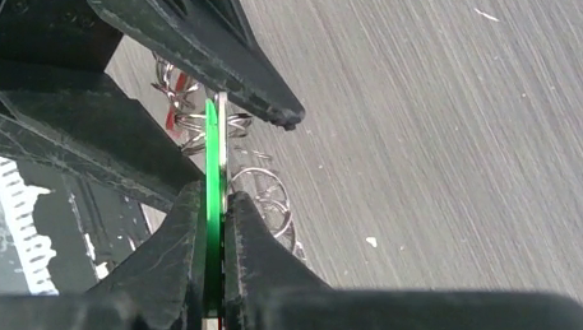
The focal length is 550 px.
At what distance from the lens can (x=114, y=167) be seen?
0.15 metres

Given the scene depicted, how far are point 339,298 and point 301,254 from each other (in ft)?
1.62

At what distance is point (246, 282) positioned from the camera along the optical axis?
0.270 ft

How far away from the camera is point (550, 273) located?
53.0cm

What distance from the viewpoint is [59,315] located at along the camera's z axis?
0.106ft

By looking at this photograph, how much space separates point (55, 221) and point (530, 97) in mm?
465

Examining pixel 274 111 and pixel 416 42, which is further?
pixel 416 42

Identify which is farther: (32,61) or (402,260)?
(402,260)

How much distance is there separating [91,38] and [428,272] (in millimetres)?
419

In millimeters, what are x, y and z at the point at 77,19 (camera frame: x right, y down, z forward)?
(-71, -48, 173)

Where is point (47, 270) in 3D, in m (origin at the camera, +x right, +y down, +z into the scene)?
(-0.234, 0.102, 0.512)

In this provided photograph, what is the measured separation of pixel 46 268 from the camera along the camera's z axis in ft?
1.68

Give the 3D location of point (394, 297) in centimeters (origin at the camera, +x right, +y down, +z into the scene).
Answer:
(0.6, 0.8, 3.6)

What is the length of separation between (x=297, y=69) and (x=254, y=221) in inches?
17.06

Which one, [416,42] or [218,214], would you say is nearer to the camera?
[218,214]

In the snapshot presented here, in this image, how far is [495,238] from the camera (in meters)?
0.53

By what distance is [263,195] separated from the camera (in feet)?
1.72

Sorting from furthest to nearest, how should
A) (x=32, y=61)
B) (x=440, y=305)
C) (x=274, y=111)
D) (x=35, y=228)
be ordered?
(x=35, y=228) > (x=32, y=61) > (x=274, y=111) > (x=440, y=305)

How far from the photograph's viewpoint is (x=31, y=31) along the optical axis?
0.537ft

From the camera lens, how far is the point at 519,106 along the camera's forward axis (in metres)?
0.54

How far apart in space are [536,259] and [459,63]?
192mm

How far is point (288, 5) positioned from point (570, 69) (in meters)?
0.27

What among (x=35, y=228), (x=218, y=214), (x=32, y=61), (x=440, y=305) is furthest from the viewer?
(x=35, y=228)
